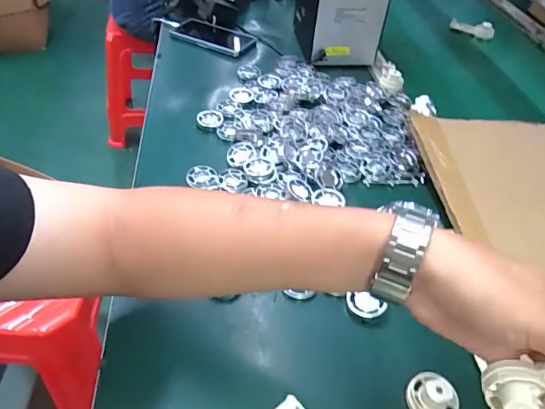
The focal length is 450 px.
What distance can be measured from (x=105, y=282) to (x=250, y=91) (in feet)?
1.523

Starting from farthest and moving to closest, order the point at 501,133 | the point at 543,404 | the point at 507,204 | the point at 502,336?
1. the point at 501,133
2. the point at 507,204
3. the point at 543,404
4. the point at 502,336

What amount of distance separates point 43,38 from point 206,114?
1.886 m

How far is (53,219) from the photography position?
33.4cm

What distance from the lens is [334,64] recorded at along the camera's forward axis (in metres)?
0.842

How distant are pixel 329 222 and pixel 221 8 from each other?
758mm

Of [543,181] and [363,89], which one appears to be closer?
[543,181]

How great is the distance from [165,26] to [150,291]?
2.366ft

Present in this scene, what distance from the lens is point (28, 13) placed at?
208.0 centimetres

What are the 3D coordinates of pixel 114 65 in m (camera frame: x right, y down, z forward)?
(-0.576, -0.506, 1.593)

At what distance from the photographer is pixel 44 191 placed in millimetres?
333

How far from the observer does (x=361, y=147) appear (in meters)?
0.639

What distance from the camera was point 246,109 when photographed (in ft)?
2.288

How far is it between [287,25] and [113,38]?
0.851 meters

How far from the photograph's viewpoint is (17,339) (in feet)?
2.202

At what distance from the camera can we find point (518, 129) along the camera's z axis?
65.7 cm

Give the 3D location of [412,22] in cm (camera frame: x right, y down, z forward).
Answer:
(31.7, -41.2, 102.3)

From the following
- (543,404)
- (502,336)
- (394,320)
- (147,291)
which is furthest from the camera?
(394,320)

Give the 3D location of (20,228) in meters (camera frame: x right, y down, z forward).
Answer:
(-0.161, 0.016, 0.280)

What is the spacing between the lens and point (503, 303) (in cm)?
24.9

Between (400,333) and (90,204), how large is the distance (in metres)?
0.306

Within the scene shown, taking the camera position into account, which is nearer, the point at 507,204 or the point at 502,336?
the point at 502,336

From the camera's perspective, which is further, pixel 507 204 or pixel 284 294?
pixel 507 204
